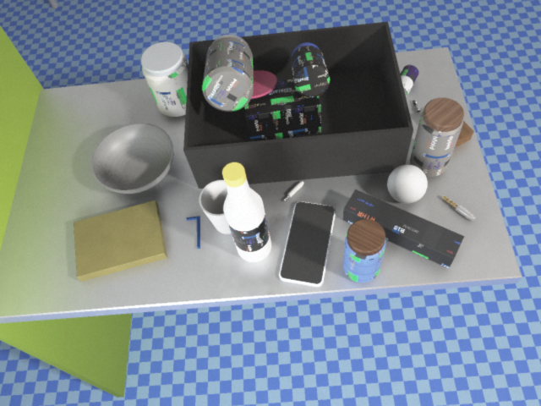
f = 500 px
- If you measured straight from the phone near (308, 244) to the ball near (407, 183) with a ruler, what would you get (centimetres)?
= 19.3
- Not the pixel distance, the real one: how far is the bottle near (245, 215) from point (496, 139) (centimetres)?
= 135.3
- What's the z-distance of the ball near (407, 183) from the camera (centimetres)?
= 83.6
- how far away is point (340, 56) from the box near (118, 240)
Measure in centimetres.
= 55.8
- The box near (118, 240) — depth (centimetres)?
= 88.0
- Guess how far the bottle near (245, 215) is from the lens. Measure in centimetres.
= 72.9
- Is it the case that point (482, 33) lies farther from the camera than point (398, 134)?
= yes
